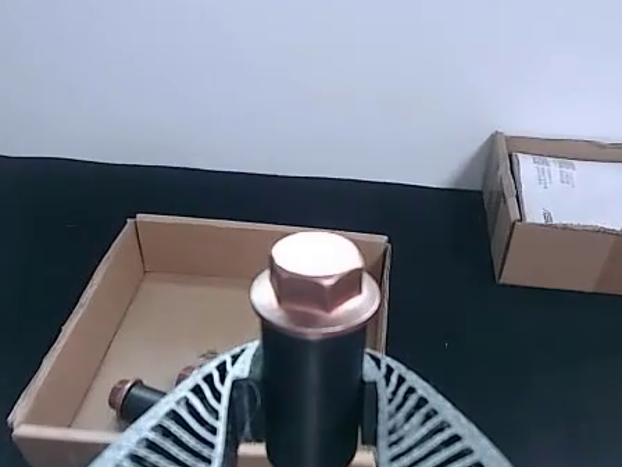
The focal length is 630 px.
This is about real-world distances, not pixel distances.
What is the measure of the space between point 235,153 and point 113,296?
0.176 meters

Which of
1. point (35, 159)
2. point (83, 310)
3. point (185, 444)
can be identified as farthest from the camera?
point (35, 159)

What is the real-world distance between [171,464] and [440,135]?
0.405 m

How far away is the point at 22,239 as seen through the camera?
17.70 inches

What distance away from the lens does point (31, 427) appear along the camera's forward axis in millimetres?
274

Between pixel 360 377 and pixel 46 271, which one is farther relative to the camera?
pixel 46 271

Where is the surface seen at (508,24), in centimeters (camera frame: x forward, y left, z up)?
(41.6, -13.0, 13.7)

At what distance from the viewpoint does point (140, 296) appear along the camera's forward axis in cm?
38.7

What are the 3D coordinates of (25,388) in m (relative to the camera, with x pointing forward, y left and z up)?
(0.347, 0.156, -0.085)

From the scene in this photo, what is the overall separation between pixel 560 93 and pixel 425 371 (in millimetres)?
223

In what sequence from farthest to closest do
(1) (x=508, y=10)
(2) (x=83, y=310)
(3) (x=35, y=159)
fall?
(3) (x=35, y=159), (1) (x=508, y=10), (2) (x=83, y=310)

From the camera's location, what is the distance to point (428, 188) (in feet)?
1.615

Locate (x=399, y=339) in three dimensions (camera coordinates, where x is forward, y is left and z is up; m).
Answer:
(0.373, -0.053, -0.063)

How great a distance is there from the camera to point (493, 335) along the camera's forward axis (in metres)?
0.377

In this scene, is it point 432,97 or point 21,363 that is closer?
point 21,363

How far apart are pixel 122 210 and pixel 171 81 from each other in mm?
102

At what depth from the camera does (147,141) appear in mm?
497

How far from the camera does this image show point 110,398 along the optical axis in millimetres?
310

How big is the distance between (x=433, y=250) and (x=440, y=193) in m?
0.068

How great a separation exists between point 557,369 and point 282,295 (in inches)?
11.60

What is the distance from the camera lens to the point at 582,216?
385mm

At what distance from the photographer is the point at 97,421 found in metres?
0.318

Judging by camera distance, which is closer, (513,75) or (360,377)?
(360,377)
